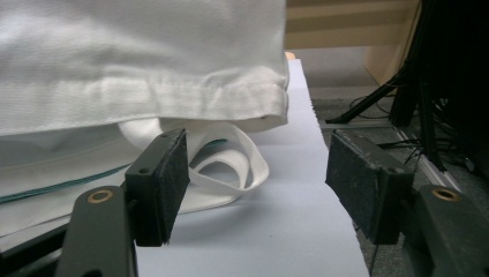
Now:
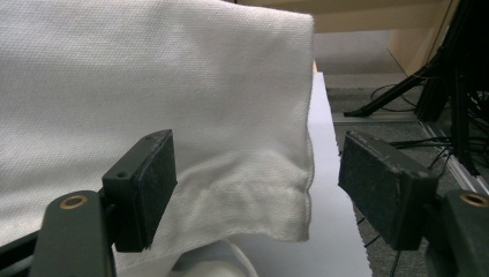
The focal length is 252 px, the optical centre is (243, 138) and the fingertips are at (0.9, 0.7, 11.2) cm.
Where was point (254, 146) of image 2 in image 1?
[251, 62]
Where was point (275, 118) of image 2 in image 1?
[264, 44]
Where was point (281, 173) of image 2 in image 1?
[269, 78]
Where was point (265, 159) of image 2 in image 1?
[259, 70]
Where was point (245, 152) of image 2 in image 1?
[246, 67]
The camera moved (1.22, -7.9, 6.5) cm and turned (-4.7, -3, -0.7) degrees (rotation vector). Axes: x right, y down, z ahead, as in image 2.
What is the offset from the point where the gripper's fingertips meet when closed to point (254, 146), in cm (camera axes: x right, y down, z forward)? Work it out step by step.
In image 1: (251, 62)
Lens distortion: small
With the camera's turn undone = (251, 62) rotated by (4.7, 3, 0.7) degrees = (266, 39)
Disparity in y = 39 - 146 = -107 px
Pixels from centre = 39 - 138 = -99 px
Depth = (focal length · move down - pixels from centre · move ahead) / disparity = (252 · (-7.9) - (-99) · 6.5) / (-107) = (-1990.8 - (-643.5)) / (-107) = -1347.3 / (-107) = 12.6 cm
Right of the camera = (x - centre x) · depth / focal length = (254 - 243) · 12.6 / 252 = 0.5 cm
Down from the camera = (y - centre y) · depth / focal length = (146 - 138) · 12.6 / 252 = 0.4 cm
Offset = (right, down, depth) - fingertips = (0.5, 0.4, 12.6) - (0.9, 0.7, 11.2) = (-0.4, -0.3, 1.4) cm
Between the fingers? maybe
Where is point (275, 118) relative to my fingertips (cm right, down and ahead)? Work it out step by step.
In image 1: (264, 44)
Lens distortion: small
With the camera's turn undone = (264, 44) rotated by (4.7, 3, 0.7) degrees = (280, 19)
Disparity in y = 19 - 118 = -99 px
Pixels from centre = 19 - 138 = -119 px
Depth = (focal length · move down - pixels from centre · move ahead) / disparity = (252 · (-7.9) - (-119) · 6.5) / (-99) = (-1990.8 - (-773.5)) / (-99) = -1217.3 / (-99) = 12.3 cm
Right of the camera = (x - centre x) · depth / focal length = (275 - 243) · 12.3 / 252 = 1.6 cm
Down from the camera = (y - centre y) · depth / focal length = (118 - 138) · 12.3 / 252 = -1.0 cm
Offset = (right, down, depth) - fingertips = (1.6, -1.0, 12.3) - (0.9, 0.7, 11.2) = (0.7, -1.7, 1.1) cm
Between the fingers? no
